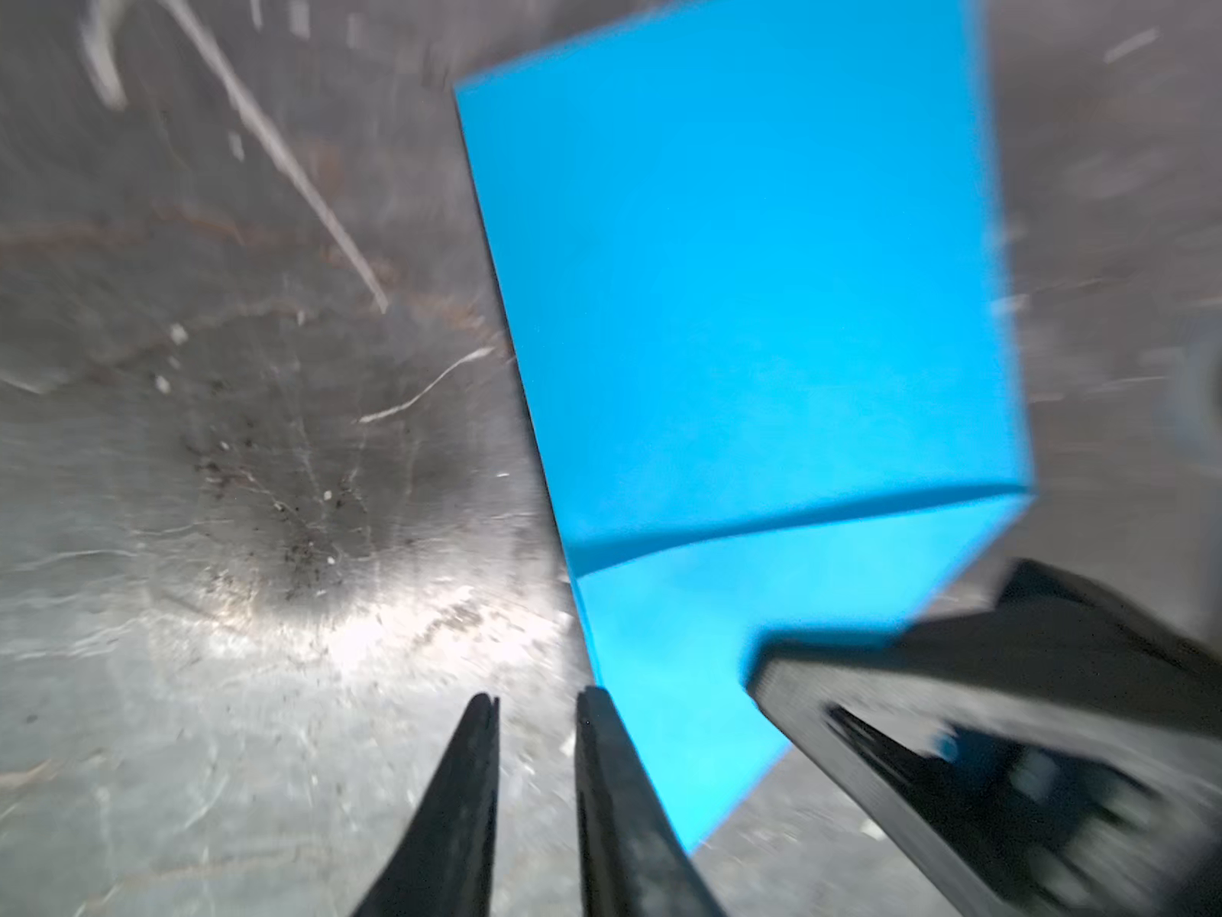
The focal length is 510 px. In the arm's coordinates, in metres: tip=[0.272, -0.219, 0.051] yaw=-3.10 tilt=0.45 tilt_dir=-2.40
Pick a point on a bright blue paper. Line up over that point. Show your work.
Bright blue paper: at (731, 163)
Going straight down, the gripper lands at: (478, 616)
Error right in the image ≈ 0.052 m
Error up in the image ≈ 0.101 m
Image right, in the arm's axes = (cos(yaw), sin(yaw)) = (cos(-3.10), sin(-3.10)) = (-0.999, -0.042)
Image up, in the arm's axes = (-sin(yaw), cos(yaw)) = (0.042, -0.999)
Move = error right * image right + error up * image up = 0.052 * (-0.999, -0.042) + 0.101 * (0.042, -0.999) = (-0.048, -0.103) m
New position = tip + move = (0.272, -0.219) + (-0.048, -0.103) = (0.224, -0.322) m
Distance to move = sqrt((-0.048)^2 + (-0.103)^2) = 0.114 m
Already lined up (within 0.02 m)? 0.114 >= 0.02, so no
